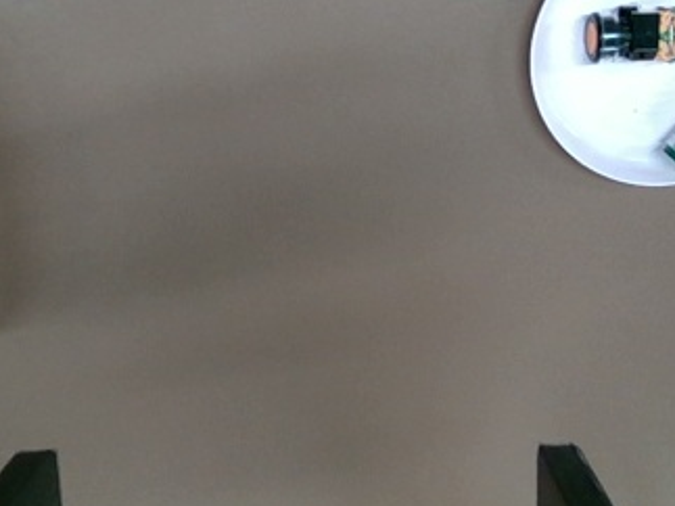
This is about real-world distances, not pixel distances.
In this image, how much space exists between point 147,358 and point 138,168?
0.523 feet

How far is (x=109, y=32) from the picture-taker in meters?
0.572

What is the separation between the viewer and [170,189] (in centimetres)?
61.3

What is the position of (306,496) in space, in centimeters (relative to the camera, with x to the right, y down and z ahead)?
(-2.6, 20.3, 70.5)

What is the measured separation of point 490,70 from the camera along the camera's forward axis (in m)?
0.564

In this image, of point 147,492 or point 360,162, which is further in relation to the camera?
point 147,492

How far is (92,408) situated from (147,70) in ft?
0.947

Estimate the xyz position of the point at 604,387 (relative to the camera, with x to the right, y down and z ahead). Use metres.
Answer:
(0.212, 0.105, 0.649)

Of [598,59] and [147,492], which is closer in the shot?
[598,59]

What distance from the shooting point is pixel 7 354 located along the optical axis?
674 mm

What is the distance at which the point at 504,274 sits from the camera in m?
0.620

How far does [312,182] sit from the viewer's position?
23.76 inches

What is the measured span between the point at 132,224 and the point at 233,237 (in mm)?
78

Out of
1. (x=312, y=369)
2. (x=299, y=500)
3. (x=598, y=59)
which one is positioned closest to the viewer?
(x=598, y=59)

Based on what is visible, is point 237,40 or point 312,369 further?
point 312,369

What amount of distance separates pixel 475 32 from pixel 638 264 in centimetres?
21.6

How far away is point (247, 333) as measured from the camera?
65.2cm

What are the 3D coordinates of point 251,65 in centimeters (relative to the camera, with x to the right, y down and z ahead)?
(-6.2, -13.5, 57.4)

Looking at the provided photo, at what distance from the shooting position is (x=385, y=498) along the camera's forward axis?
70.0 cm

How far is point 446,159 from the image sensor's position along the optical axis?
590 mm

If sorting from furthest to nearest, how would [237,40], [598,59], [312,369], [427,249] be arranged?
[312,369] > [427,249] > [237,40] > [598,59]

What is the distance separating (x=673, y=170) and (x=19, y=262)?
500 mm

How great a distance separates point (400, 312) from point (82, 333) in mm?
256
